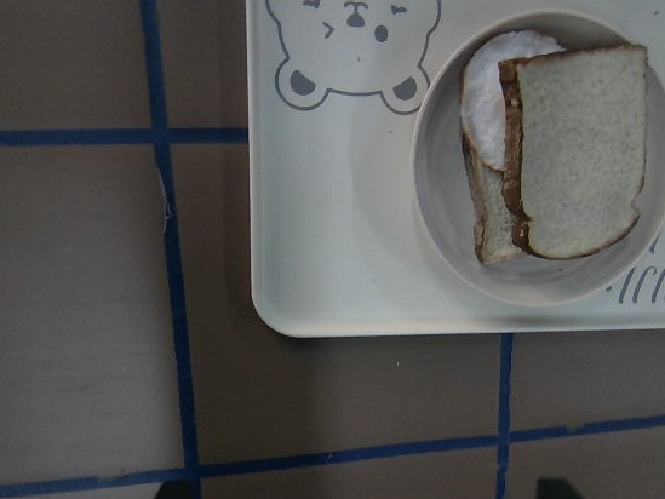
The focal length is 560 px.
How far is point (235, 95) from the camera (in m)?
0.385
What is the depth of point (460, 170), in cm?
41.3
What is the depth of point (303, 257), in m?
0.413
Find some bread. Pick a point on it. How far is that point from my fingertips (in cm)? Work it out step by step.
Where the fingertips would meet: at (359, 493), depth: about 16.0 cm
Bread: at (574, 103), depth: about 36.4 cm
Ahead = object depth - fingertip depth = 36.4 - 16.0 = 20.4 cm
Right of the fingertips: about 15.5 cm
Down from the fingertips: about -18.0 cm
Total distance = sqrt(ahead^2 + right^2 + down^2) = sqrt(20.4^2 + 15.5^2 + (-18.0)^2) = 31.3 cm
